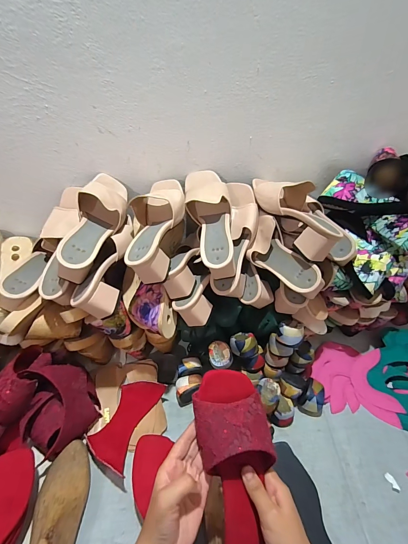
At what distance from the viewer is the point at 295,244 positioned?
513mm

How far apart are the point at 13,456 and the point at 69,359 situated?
194 mm

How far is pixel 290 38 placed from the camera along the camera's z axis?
476mm

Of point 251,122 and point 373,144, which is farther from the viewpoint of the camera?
point 373,144

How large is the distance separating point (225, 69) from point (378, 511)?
0.786m

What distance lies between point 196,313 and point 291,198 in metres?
0.319

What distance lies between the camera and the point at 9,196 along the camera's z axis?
618mm

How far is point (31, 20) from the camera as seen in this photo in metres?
0.416

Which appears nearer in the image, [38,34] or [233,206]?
[38,34]

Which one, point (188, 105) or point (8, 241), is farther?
point (8, 241)

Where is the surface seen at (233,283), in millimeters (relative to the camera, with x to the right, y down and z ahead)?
(55, 22, 533)

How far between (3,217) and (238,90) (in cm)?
56.1

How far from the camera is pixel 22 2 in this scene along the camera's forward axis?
402 millimetres

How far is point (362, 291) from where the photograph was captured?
57.0cm

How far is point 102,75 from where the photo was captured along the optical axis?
1.556ft

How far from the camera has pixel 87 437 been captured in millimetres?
534

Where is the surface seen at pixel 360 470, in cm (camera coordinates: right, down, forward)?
(28.5, 36.1, 52.4)

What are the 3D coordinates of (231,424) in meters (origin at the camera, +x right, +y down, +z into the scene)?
(0.032, 0.178, 0.336)

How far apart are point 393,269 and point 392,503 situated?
41.3 cm

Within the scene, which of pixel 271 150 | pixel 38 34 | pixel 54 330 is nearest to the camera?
pixel 38 34

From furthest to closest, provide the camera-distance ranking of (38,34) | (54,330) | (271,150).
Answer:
(271,150)
(54,330)
(38,34)

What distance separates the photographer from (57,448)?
504 millimetres

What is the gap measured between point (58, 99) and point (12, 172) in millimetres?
189
